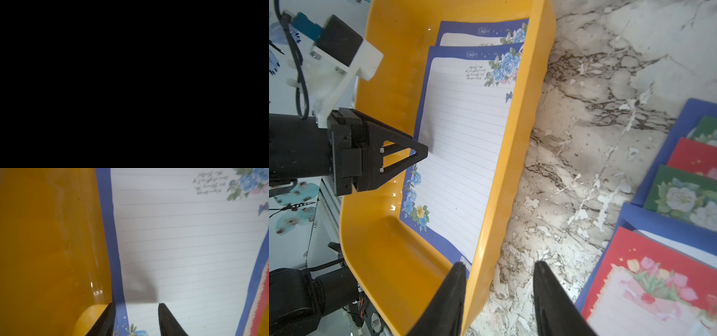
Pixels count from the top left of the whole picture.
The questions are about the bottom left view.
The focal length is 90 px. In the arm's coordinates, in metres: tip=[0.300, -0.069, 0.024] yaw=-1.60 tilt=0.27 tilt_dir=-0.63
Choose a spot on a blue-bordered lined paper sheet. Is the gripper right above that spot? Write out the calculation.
Blue-bordered lined paper sheet: at (189, 255)
Spot straight below the gripper: (135, 302)
Offset right in the picture ≈ 0.054 m
Offset up in the picture ≈ 0.049 m
Picture right, in the arm's axes = (cos(yaw), sin(yaw)) = (cos(-1.60), sin(-1.60)) = (-0.029, -1.000)
Picture up, in the arm's axes = (-sin(yaw), cos(yaw)) = (1.000, -0.029)
Move = offset right × picture right + offset up × picture up = 0.054 × (-0.029, -1.000) + 0.049 × (1.000, -0.029) = (0.047, -0.055) m
Goal = tip + move = (0.300, -0.069) + (0.047, -0.055) = (0.347, -0.124) m
Distance to move = √(0.047² + (-0.055)²) = 0.072 m
Lined up (within 0.02 m)? 0.072 ≥ 0.02, so no
